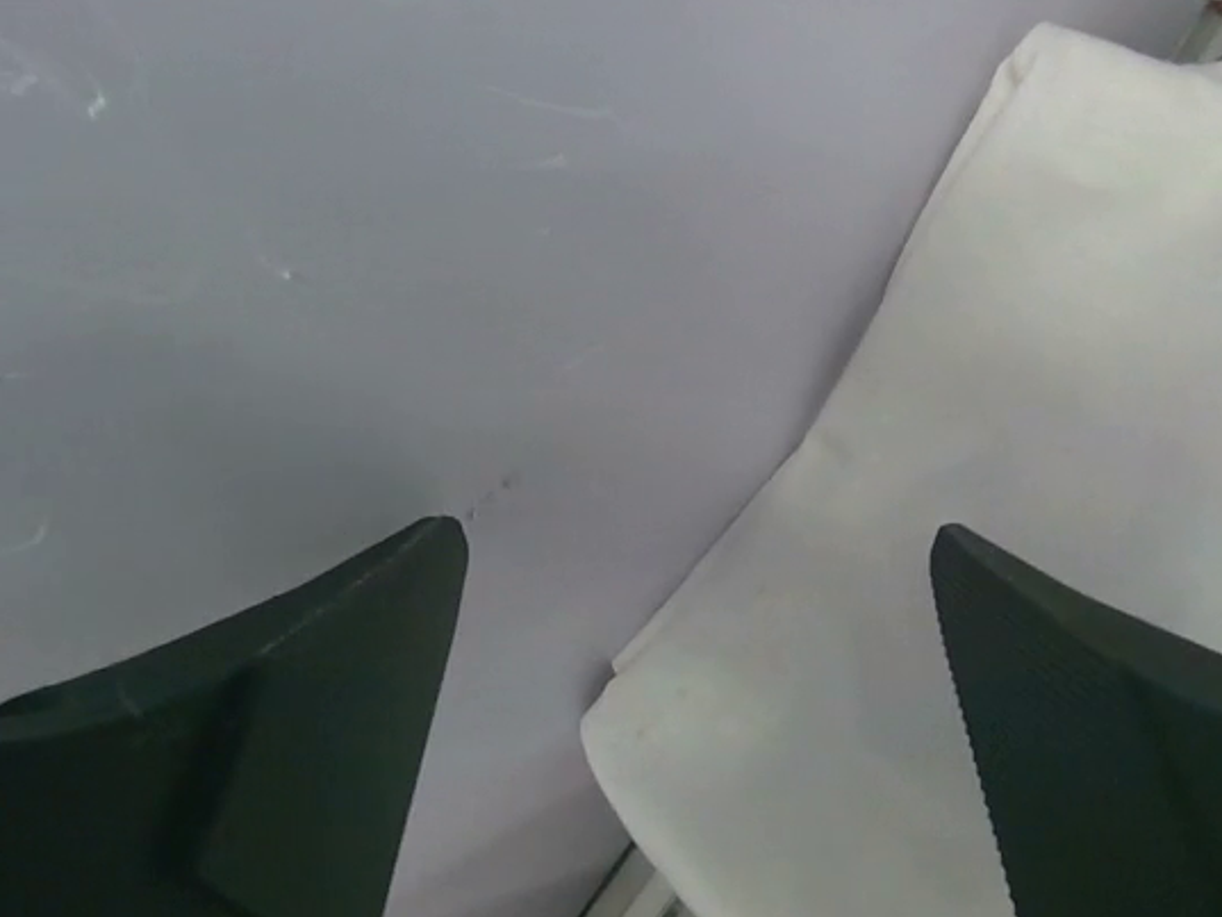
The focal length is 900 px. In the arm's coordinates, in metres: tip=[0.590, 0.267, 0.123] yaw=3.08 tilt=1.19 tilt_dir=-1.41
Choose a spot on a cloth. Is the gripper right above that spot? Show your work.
Cloth: pixel (1150, 358)
Spot straight below the gripper: (834, 578)
Offset right in the picture ≈ 0.071 m
Offset up in the picture ≈ 0.040 m
Picture right, in the arm's axes = (cos(yaw), sin(yaw)) = (cos(3.08), sin(3.08)) = (-0.998, 0.062)
Picture up, in the arm's axes = (-sin(yaw), cos(yaw)) = (-0.062, -0.998)
Move = offset right × picture right + offset up × picture up = 0.071 × (-0.998, 0.062) + 0.040 × (-0.062, -0.998) = (-0.073, -0.036) m
Target = tip + move = (0.590, 0.267) + (-0.073, -0.036) = (0.517, 0.231) m
Length of the move = √((-0.073)² + (-0.036)²) = 0.081 m
Lined up (within 0.02 m)? 0.081 ≥ 0.02, so no
